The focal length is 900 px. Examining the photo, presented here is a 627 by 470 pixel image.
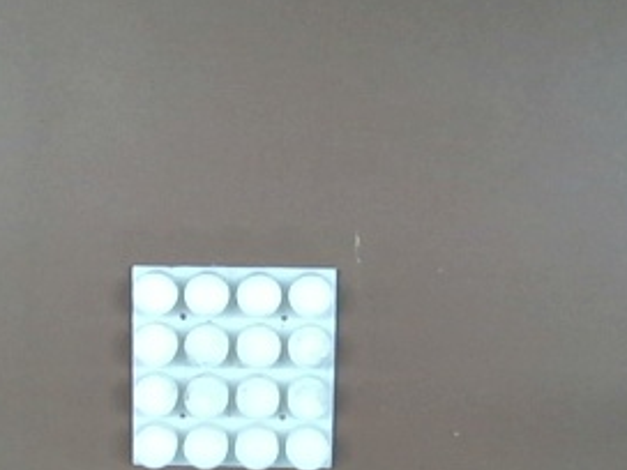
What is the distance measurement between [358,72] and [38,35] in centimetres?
19.7

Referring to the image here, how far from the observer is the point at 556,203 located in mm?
564

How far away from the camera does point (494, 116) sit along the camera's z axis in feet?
1.840

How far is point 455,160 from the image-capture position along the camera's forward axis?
0.561 meters

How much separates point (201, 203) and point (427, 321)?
0.522ft

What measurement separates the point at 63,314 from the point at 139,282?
5.5 cm

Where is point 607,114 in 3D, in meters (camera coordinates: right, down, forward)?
(0.178, -0.073, 0.564)

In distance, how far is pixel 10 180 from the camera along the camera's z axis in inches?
21.59

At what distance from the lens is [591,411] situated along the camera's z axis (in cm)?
56.9

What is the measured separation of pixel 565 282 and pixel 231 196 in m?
0.214

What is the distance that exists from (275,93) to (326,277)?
4.61 inches

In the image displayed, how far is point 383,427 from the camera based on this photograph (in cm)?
56.5

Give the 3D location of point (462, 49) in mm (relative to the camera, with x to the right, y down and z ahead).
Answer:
(89, -111, 559)

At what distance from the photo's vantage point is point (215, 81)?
1.813 ft

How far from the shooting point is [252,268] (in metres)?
0.555

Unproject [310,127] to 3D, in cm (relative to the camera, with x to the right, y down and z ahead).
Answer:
(-0.3, -6.5, 55.6)

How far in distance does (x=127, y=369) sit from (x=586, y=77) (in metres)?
0.336

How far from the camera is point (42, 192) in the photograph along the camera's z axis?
0.550 meters
